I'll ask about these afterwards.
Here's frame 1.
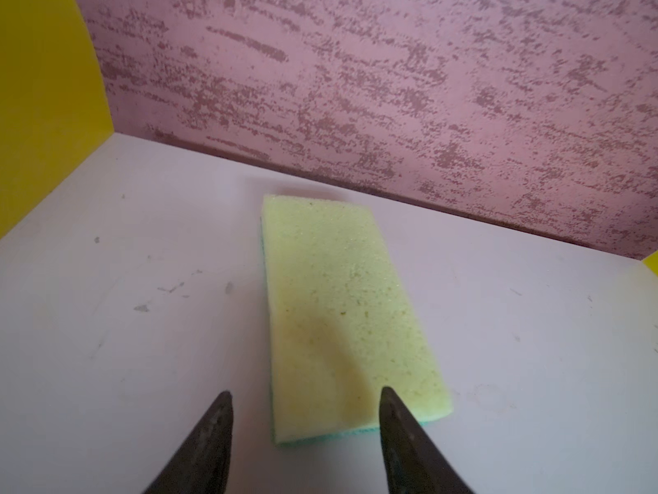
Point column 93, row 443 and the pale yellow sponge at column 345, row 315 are 10.1 cm apart.
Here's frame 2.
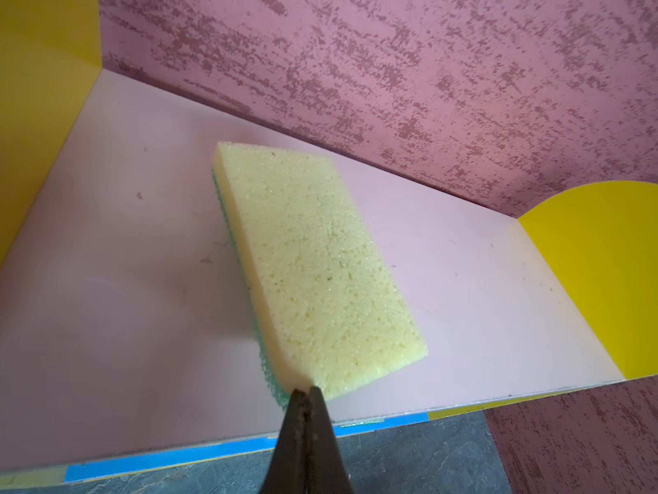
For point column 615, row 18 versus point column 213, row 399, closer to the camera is point column 213, row 399.
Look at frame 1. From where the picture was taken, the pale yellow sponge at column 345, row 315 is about 13.0 cm away.
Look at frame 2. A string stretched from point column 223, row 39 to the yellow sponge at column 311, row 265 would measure 22.0 cm.
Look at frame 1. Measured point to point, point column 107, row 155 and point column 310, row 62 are 16.4 cm apart.
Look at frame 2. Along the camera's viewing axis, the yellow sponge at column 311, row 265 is 11.9 cm out.
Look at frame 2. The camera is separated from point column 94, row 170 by 12.9 cm.
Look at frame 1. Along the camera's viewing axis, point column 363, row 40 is 21.3 cm out.
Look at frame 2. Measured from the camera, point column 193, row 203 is 15.0 cm away.
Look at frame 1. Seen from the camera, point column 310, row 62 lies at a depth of 22.3 cm.
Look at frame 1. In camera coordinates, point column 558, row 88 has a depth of 23.4 cm.
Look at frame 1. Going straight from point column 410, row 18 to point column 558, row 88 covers 13.1 cm.
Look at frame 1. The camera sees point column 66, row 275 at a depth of 11.7 cm.
